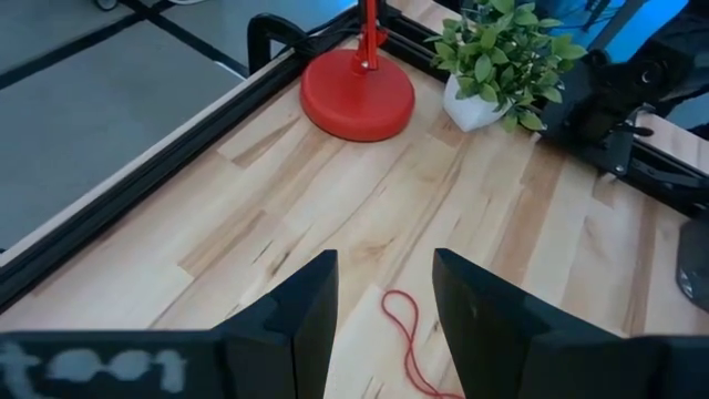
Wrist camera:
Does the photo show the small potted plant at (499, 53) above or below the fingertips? Above
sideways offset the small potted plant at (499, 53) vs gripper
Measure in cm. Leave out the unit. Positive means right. 13.5
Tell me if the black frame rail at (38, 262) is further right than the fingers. No
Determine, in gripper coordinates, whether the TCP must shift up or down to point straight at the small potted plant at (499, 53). up
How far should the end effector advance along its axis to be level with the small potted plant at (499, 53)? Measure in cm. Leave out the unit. 30.0
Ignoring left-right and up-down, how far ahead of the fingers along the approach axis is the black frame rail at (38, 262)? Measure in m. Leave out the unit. 0.161
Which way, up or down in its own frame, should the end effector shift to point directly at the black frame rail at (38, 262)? down
